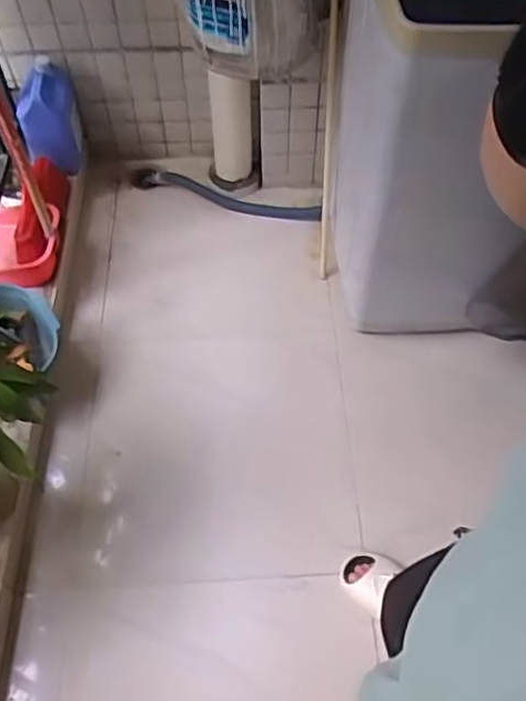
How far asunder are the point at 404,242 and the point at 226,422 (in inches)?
23.45

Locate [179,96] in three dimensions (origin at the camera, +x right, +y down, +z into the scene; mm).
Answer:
(-228, -693, 1789)

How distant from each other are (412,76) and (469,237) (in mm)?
476

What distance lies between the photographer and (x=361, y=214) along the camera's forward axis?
1.376 m

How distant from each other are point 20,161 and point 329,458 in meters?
0.968

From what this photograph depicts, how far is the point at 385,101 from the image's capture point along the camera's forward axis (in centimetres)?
109.3

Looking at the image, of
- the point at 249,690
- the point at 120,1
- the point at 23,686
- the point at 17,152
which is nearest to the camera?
the point at 249,690

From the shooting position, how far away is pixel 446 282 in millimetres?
1507

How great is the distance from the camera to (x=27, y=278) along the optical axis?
155.1 centimetres

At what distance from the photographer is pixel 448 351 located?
5.341ft

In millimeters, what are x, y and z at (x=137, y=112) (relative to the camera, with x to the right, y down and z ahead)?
(-347, -656, 1818)

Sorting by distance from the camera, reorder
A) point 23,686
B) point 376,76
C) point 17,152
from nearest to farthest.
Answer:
1. point 376,76
2. point 17,152
3. point 23,686

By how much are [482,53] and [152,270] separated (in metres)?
1.033

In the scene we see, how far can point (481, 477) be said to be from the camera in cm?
160.7

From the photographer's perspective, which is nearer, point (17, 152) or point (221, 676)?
point (221, 676)

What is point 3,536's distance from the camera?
1332 millimetres

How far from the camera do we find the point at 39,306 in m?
1.521

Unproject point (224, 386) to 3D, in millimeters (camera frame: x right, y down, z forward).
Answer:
(-92, 84, 1615)

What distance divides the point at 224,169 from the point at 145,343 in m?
0.561

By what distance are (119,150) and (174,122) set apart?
181mm

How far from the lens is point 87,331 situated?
1.626 meters

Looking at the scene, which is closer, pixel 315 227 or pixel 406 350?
pixel 406 350

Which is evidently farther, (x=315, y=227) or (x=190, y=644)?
(x=315, y=227)
